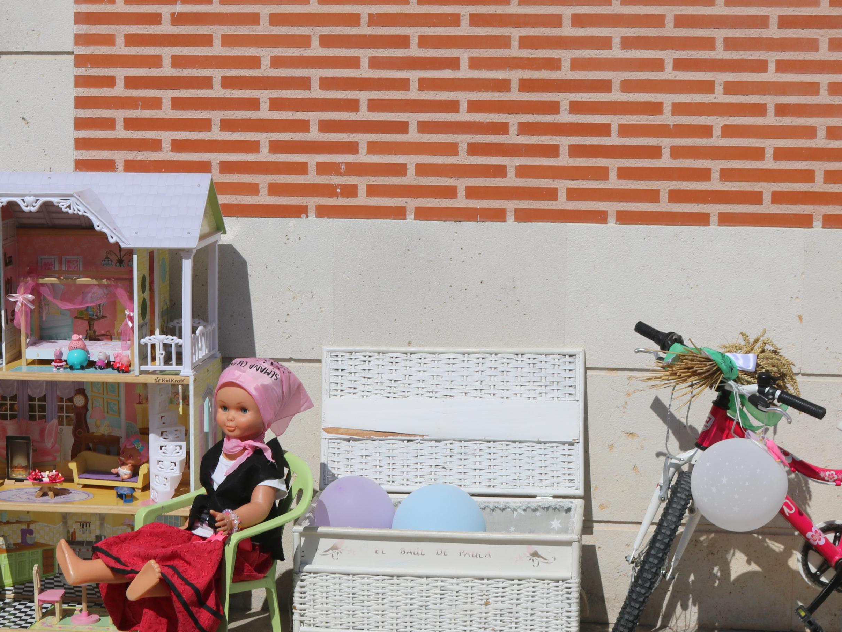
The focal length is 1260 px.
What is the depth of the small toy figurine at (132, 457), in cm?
527.1
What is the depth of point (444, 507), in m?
4.922
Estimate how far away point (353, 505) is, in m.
4.969
